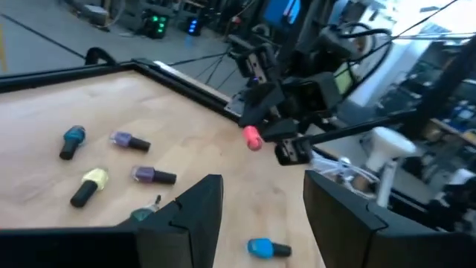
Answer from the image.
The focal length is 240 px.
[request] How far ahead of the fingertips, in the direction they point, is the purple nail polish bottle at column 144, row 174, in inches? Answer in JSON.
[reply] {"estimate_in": 7.8}
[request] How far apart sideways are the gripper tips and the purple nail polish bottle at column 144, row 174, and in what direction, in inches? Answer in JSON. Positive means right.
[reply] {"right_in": -5.6}
